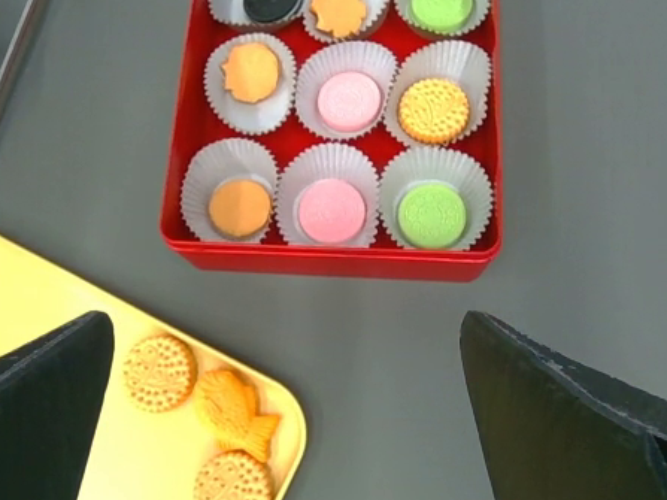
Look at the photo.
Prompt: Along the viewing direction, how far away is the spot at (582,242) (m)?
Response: 0.381

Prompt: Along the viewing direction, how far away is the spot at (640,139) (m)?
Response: 0.396

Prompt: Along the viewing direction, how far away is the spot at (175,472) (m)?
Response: 0.362

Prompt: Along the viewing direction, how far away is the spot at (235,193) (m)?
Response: 0.400

